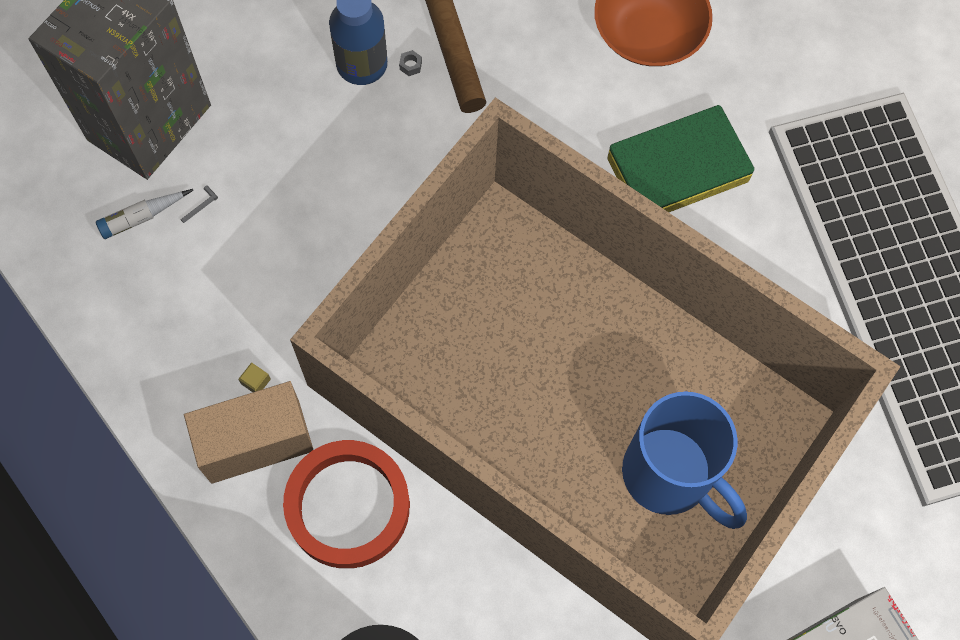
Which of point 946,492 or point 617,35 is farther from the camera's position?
point 617,35

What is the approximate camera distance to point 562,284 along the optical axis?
1.103m

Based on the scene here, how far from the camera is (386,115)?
1.159 m

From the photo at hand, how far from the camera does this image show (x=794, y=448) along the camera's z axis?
3.469 ft

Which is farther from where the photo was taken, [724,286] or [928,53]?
[928,53]

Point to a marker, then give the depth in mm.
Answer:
(136, 214), 1103 mm

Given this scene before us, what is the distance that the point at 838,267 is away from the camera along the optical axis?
1.101 meters

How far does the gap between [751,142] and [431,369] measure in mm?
361

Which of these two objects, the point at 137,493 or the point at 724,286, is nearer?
the point at 724,286

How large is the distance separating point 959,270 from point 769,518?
0.988ft

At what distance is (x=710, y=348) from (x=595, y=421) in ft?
0.391

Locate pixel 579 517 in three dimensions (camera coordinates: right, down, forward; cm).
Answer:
(8.1, 16.0, 103.5)

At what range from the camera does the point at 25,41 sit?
3.867 feet

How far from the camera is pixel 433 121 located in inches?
45.59

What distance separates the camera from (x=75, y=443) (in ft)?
6.580

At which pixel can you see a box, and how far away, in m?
(248, 432), 0.994 m

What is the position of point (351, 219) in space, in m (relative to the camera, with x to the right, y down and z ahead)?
(-0.113, -0.089, 1.124)

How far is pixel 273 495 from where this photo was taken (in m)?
1.039

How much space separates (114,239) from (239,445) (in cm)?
24.7
